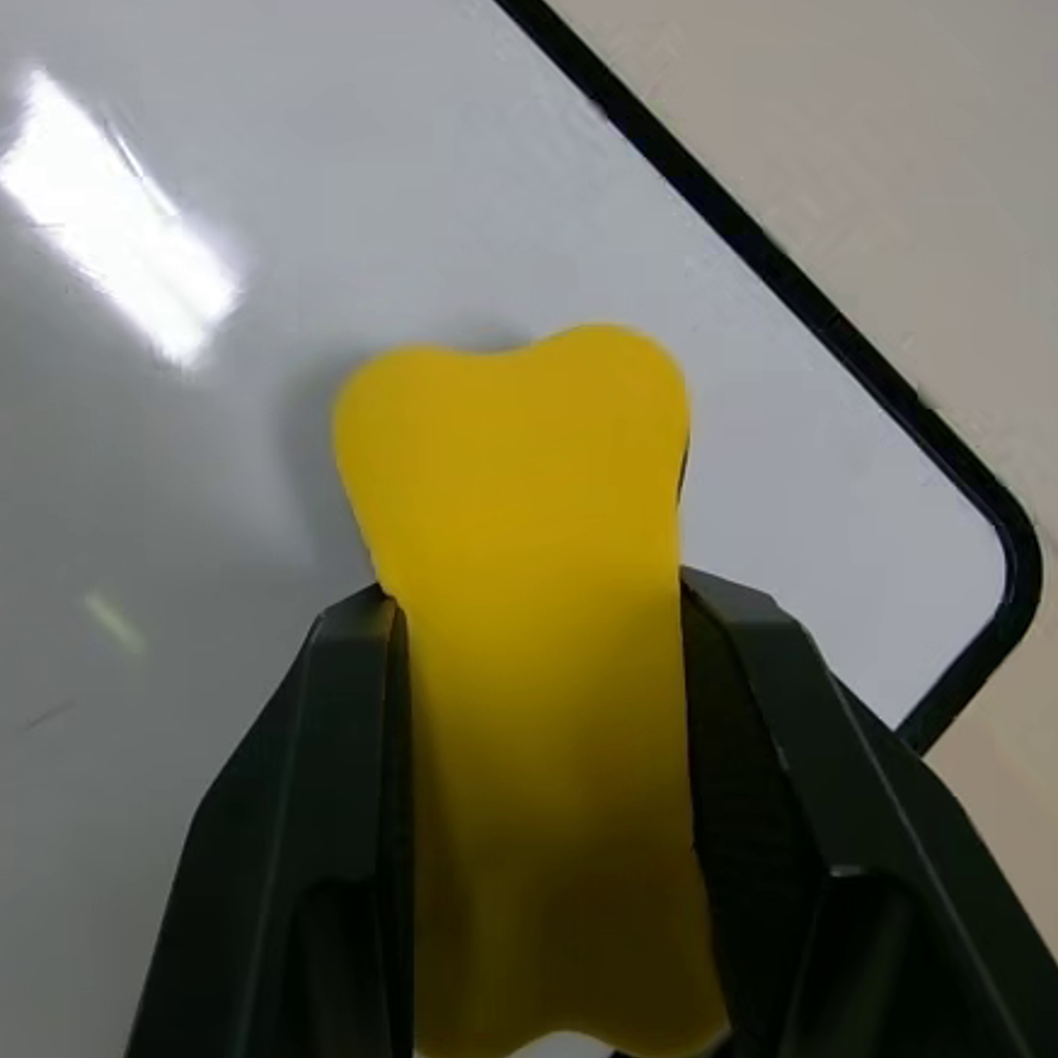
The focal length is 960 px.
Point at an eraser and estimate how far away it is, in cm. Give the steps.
Pixel: (538, 671)
Edge pixels: (507, 352), (550, 1031)
Size in the image = √((550 − 507)² + (1031 − 352)²) = 680 px
Physical size ≈ 6.4 cm
Distance = focal length × physical size / size in the image = 960 × 6.4 / 680 = 9.0 cm
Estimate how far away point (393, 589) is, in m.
0.09
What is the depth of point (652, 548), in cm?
9.2
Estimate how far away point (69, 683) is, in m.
0.11
